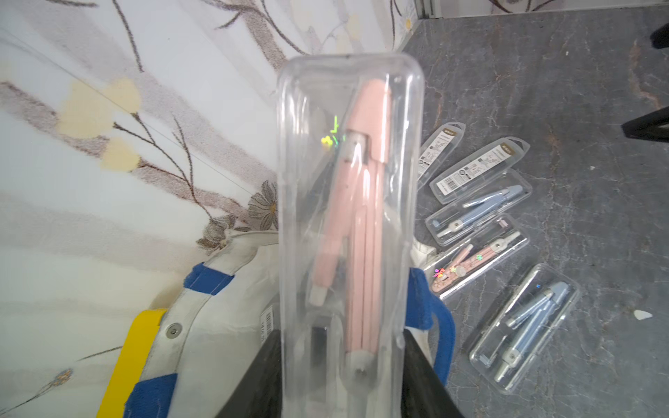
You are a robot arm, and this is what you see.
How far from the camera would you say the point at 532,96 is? 36 cm
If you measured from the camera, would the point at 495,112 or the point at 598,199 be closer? the point at 598,199
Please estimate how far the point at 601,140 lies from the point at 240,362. 52 cm
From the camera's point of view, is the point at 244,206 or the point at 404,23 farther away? the point at 404,23
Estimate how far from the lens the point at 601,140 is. 30 cm
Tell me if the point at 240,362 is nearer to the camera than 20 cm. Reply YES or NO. NO
